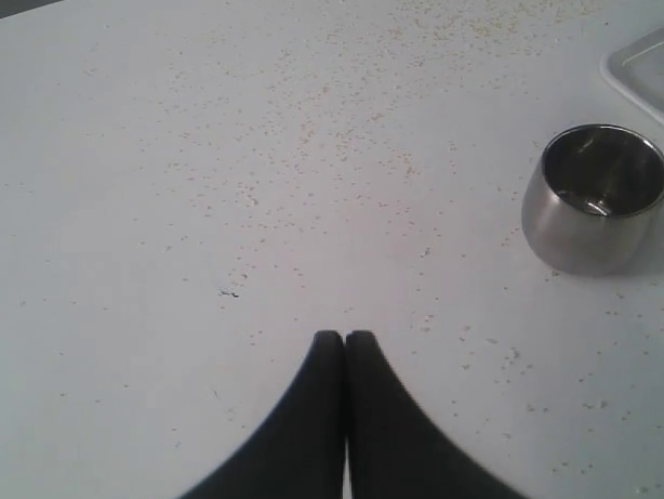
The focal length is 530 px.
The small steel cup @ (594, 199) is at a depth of 346 mm.
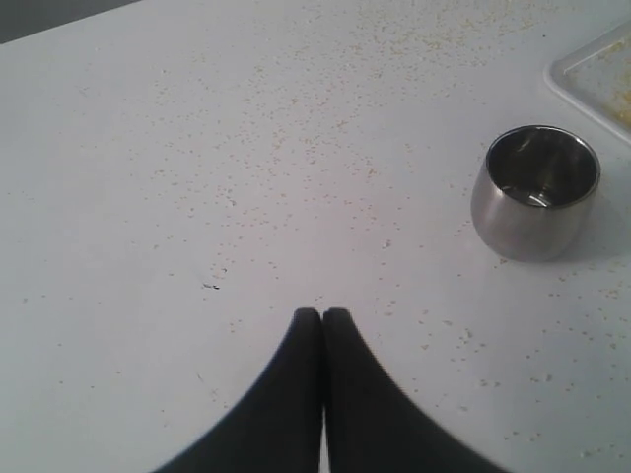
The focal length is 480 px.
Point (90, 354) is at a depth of 361 mm.
